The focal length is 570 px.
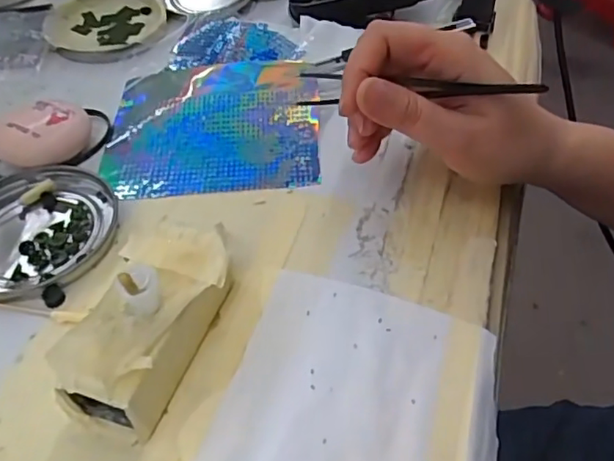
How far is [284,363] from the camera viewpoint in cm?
26.0

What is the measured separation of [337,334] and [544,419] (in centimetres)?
23.0

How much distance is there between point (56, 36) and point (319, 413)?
1.061ft

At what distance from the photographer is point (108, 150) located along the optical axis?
35.1 cm

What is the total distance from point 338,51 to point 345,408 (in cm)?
23.4

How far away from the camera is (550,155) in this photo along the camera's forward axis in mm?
275

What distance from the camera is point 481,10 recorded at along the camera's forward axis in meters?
0.40

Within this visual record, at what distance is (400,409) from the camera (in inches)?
9.54

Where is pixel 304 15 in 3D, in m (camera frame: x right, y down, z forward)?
(-0.001, -0.153, 0.397)

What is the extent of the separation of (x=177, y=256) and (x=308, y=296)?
0.06 meters

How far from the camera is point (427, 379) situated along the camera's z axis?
9.80 inches

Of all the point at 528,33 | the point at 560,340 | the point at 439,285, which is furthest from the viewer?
the point at 560,340

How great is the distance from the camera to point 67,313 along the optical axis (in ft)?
0.93

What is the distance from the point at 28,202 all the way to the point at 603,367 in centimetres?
105.7

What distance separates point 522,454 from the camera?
383 millimetres

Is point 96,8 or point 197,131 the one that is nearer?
point 197,131

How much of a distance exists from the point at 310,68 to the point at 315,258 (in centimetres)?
14.6

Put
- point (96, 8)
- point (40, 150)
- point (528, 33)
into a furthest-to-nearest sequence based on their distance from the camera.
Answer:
1. point (96, 8)
2. point (528, 33)
3. point (40, 150)

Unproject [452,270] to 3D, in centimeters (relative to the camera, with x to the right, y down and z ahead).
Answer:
(7.3, 2.0, 28.3)

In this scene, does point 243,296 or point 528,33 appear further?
point 528,33

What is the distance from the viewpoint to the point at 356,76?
26.0 cm

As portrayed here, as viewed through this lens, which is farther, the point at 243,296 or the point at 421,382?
the point at 243,296

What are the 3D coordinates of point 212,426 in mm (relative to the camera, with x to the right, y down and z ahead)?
(-36, 76, 245)
